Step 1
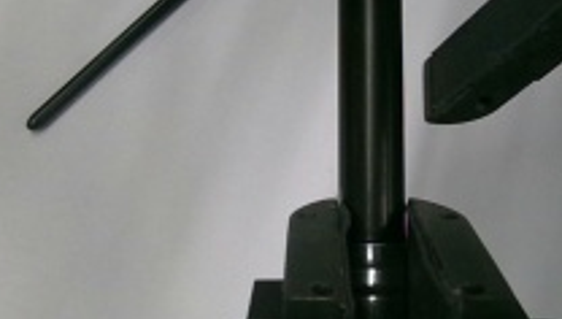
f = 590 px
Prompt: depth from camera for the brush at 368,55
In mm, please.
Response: 91 millimeters, roughly.

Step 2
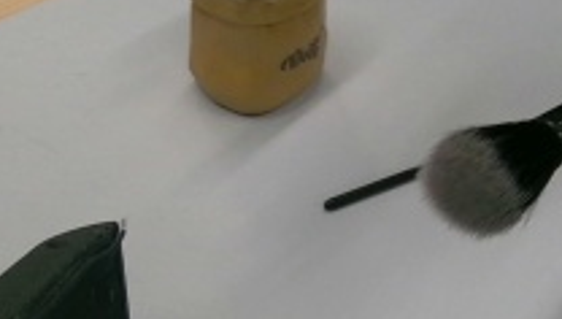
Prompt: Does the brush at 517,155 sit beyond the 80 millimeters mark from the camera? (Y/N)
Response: Y

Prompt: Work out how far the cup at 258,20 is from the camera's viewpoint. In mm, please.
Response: 313 millimeters from the camera.

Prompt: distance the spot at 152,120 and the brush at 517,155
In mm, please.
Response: Approximately 269 millimeters.

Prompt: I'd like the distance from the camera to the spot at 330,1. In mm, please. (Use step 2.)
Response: About 448 millimeters.

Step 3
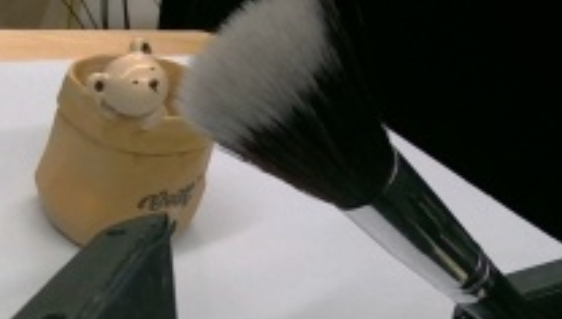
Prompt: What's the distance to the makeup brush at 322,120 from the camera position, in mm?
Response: Its depth is about 76 millimeters.

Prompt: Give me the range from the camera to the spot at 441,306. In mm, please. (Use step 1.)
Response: Close to 74 millimeters.

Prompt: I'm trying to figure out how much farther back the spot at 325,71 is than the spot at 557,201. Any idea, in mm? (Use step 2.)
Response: Around 81 millimeters, I think.

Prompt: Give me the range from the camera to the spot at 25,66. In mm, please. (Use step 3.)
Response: 440 millimeters.

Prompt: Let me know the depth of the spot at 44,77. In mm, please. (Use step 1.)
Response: Depth: 238 millimeters.

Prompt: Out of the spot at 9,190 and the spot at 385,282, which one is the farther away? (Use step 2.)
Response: That would be the spot at 9,190.

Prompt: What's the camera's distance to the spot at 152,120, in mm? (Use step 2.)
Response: Around 355 millimeters.

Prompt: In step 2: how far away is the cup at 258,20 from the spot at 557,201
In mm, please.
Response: Roughly 186 millimeters in a straight line.

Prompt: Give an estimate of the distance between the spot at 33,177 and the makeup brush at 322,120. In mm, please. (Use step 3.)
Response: My estimate is 294 millimeters.

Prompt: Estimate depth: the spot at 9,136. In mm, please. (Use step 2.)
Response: That's 346 millimeters.

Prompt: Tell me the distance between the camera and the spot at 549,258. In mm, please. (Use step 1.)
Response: That's 211 millimeters.

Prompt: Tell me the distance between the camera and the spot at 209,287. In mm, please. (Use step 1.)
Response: Close to 210 millimeters.

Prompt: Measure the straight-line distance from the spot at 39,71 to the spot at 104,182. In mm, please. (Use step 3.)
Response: Close to 201 millimeters.

